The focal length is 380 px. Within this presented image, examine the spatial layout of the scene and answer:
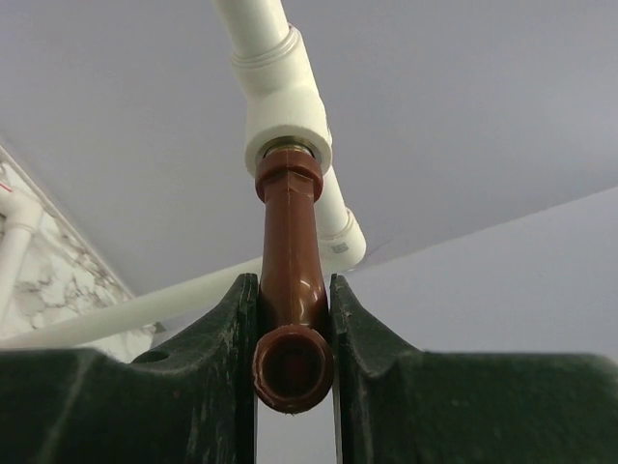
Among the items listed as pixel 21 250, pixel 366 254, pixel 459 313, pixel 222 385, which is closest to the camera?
pixel 222 385

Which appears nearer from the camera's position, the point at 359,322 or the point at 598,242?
the point at 359,322

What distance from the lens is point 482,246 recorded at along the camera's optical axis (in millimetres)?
610

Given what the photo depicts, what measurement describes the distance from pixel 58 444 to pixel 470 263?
0.622 meters

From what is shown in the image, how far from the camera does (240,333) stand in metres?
0.093

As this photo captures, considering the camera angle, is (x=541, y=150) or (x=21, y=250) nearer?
(x=21, y=250)

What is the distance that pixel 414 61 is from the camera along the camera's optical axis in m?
0.466

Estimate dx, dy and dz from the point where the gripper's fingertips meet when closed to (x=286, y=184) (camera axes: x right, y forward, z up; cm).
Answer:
(-0.4, -0.4, 3.9)

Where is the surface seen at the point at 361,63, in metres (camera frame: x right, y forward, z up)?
(0.061, 0.463, 0.210)

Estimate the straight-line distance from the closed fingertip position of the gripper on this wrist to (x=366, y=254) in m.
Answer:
0.507

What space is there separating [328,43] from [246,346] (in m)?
0.434

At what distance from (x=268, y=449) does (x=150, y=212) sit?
36.8 cm

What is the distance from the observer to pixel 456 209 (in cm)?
60.9

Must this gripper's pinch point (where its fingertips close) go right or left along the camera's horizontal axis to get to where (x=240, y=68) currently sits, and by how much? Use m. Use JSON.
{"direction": "left", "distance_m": 0.024}

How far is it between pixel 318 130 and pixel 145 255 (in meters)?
0.530

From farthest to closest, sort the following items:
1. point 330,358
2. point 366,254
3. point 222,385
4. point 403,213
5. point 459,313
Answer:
point 366,254 → point 403,213 → point 459,313 → point 330,358 → point 222,385

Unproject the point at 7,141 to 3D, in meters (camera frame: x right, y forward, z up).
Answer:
(-0.389, 0.477, 0.119)

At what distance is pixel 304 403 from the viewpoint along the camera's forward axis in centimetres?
9.1

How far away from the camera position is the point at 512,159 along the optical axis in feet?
1.843

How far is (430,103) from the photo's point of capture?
500 mm

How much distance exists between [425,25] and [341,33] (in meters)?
0.100

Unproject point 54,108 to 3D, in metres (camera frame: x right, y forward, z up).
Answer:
(-0.317, 0.461, 0.155)

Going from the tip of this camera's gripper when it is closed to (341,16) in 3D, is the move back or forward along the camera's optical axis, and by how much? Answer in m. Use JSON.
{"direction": "forward", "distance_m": 0.281}

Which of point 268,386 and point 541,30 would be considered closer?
point 268,386

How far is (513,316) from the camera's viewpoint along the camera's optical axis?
506mm

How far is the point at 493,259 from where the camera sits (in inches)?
22.92

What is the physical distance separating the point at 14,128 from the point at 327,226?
1.525 ft
